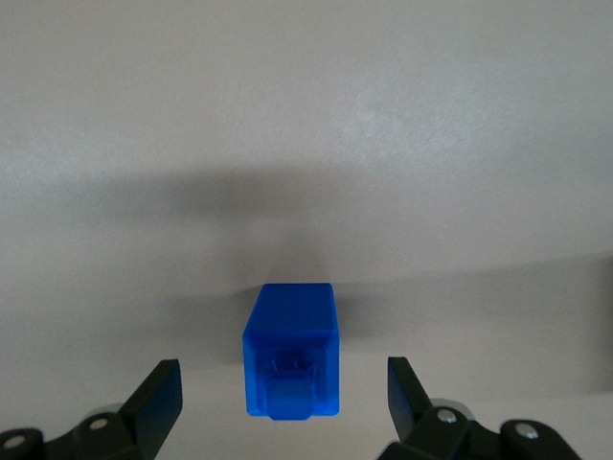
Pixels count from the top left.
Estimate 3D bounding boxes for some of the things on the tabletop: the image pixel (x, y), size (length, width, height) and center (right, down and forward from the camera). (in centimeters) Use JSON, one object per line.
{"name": "blue plastic block", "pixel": [291, 333], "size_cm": [4.5, 4.5, 8.4], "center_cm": [-0.6, 6.3, 20.5]}

